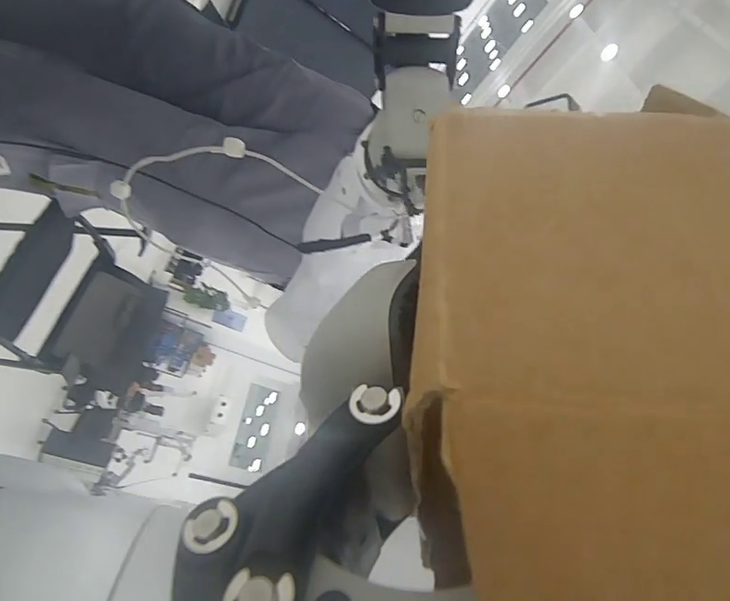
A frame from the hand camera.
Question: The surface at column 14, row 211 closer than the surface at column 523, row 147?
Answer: no

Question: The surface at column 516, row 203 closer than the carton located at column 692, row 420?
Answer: no

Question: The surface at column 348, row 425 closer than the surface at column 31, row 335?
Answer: yes

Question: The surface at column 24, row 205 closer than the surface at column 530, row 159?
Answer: no

